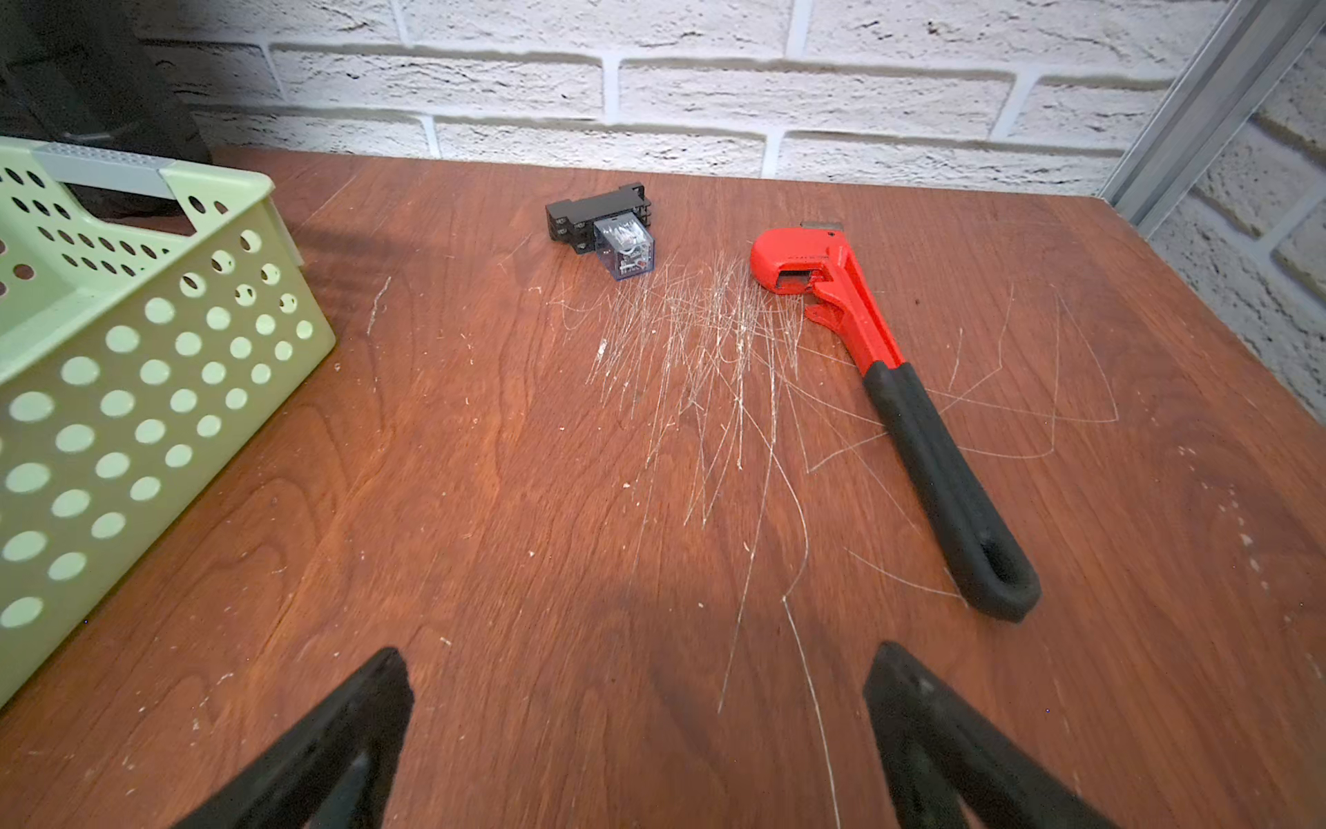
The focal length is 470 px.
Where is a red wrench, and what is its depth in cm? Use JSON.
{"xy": [803, 260], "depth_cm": 27.0}
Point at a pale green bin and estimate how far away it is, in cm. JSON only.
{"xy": [163, 335], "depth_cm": 17.2}
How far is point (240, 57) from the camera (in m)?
0.408
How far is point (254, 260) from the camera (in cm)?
20.0
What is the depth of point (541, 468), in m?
0.210
